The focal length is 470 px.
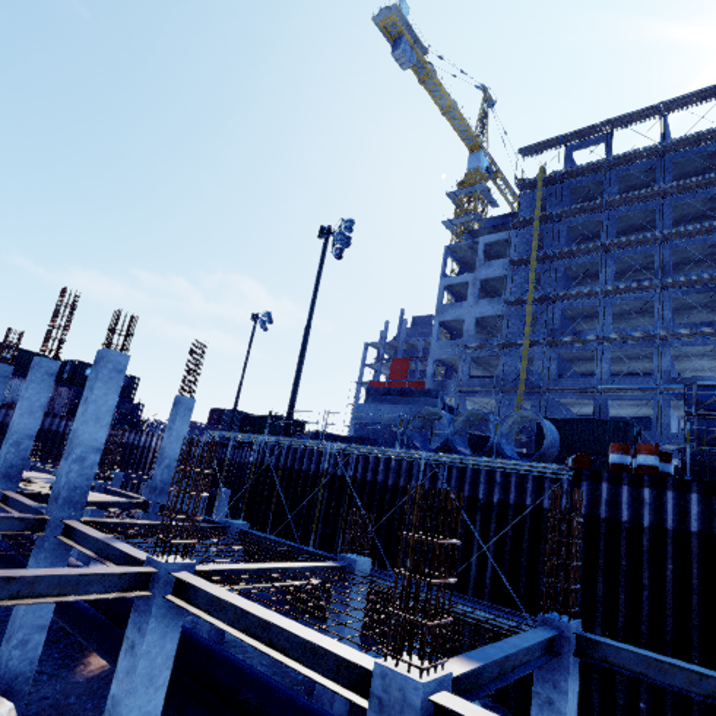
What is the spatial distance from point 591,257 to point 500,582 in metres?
33.7

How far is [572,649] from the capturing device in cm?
799

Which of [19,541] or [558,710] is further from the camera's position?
[19,541]

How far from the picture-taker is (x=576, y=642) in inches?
320

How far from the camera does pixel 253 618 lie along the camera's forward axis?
6.47m

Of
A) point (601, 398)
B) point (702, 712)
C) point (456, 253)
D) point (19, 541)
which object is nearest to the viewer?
point (702, 712)

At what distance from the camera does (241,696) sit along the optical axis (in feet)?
29.0

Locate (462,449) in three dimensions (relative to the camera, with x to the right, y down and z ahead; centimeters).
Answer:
(373, 325, 1638)

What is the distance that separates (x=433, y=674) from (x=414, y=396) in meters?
17.7

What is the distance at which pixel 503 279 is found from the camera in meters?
46.0

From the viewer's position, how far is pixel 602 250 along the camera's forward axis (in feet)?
126

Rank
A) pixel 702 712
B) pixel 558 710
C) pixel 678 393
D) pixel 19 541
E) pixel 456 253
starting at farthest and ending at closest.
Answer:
1. pixel 456 253
2. pixel 678 393
3. pixel 19 541
4. pixel 702 712
5. pixel 558 710

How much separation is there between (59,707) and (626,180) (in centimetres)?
4945

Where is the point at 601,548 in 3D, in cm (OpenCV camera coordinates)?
(636, 498, 1186)

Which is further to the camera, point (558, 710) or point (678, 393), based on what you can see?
point (678, 393)

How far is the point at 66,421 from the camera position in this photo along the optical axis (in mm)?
37900

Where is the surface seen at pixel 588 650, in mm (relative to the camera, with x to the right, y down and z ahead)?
(4059, 5156, 7975)

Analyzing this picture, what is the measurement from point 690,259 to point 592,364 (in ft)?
36.6

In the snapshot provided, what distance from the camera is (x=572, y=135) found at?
42656 millimetres

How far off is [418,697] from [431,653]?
41 centimetres

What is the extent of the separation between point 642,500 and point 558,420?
69.4 feet

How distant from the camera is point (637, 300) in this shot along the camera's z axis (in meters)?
35.7

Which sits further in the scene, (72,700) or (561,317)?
(561,317)
